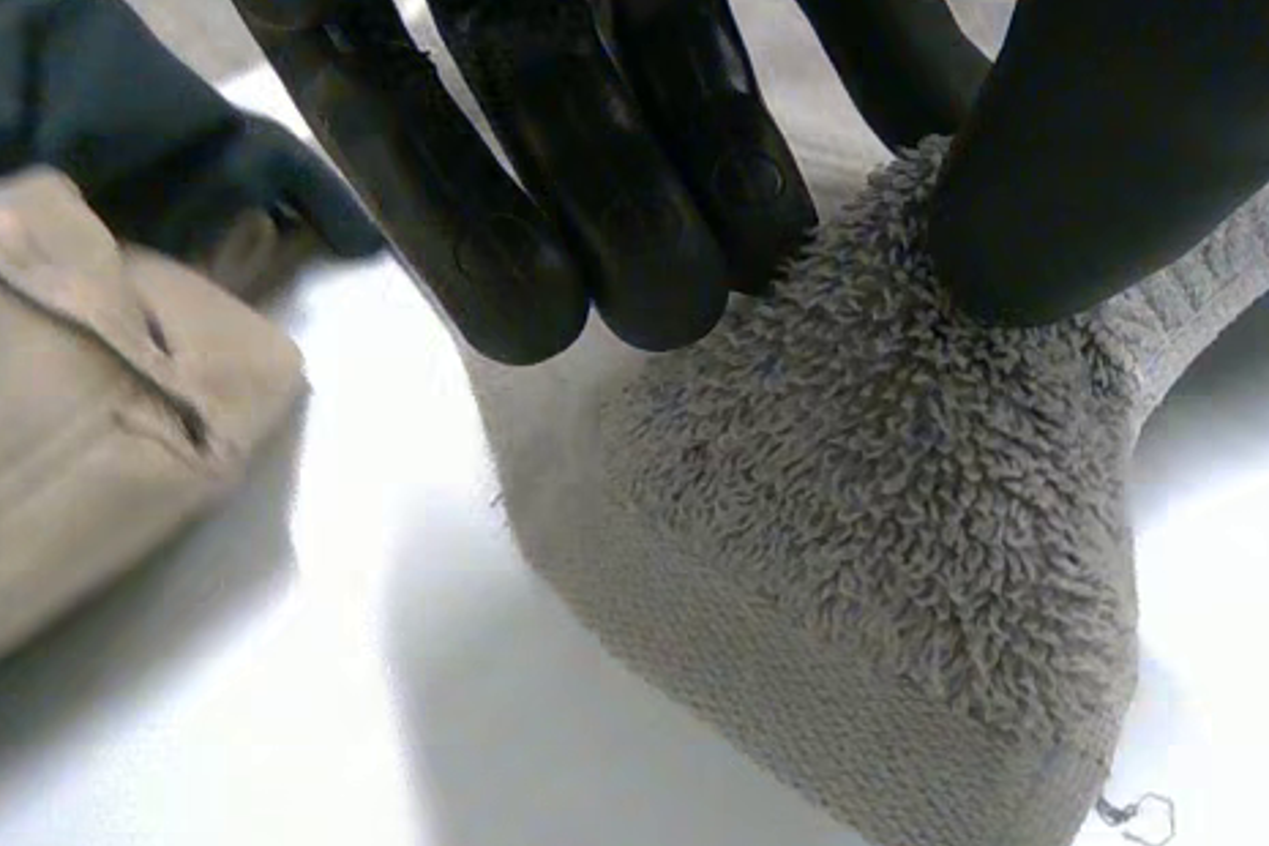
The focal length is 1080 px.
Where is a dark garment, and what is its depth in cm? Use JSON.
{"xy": [31, 72], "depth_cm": 22.1}
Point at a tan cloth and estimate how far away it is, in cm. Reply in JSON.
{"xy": [94, 391], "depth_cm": 17.3}
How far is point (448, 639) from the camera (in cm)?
18.6
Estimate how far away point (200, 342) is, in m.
0.218
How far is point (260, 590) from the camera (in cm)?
20.7
